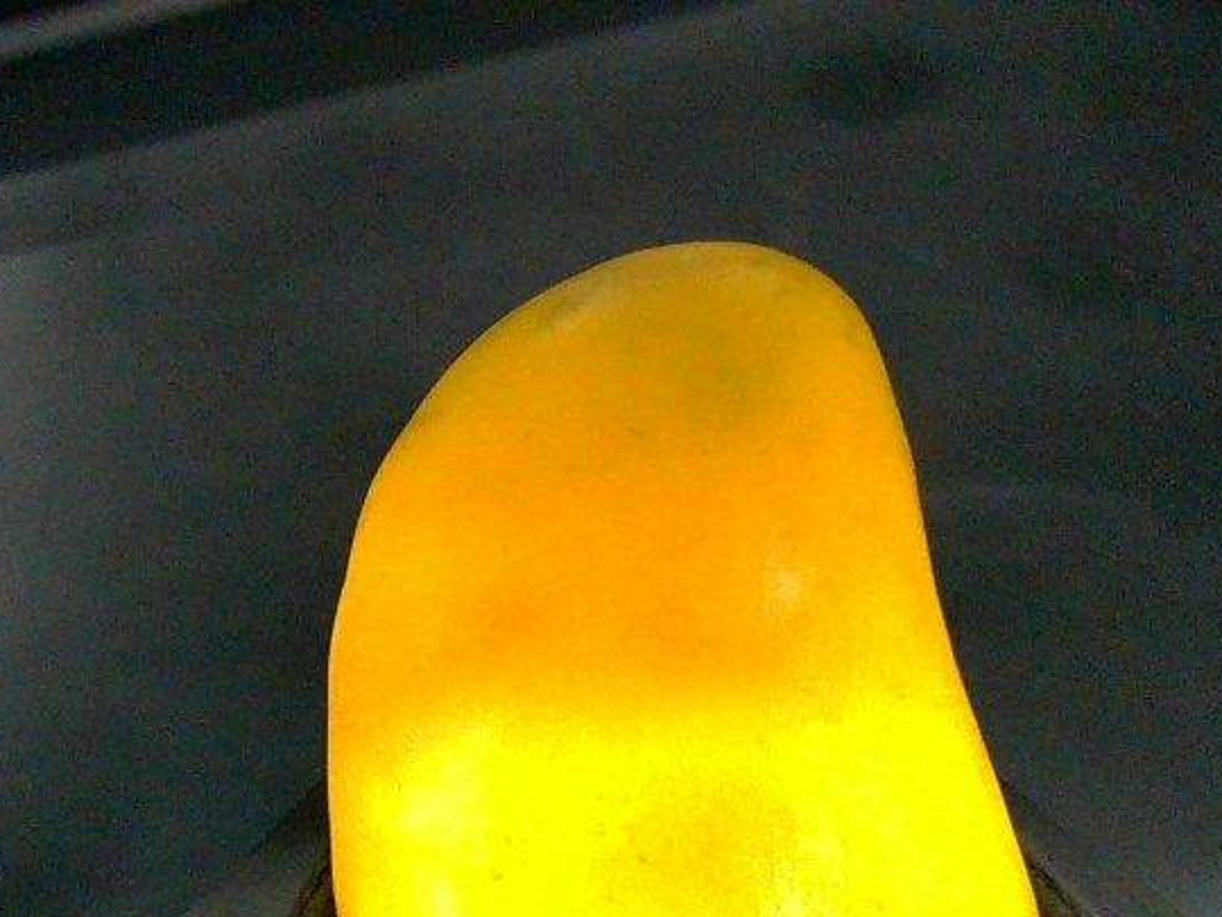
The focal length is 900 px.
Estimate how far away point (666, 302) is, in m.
0.080
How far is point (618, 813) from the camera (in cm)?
6.6
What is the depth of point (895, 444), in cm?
8.1
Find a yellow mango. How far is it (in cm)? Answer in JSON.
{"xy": [668, 750], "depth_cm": 6.7}
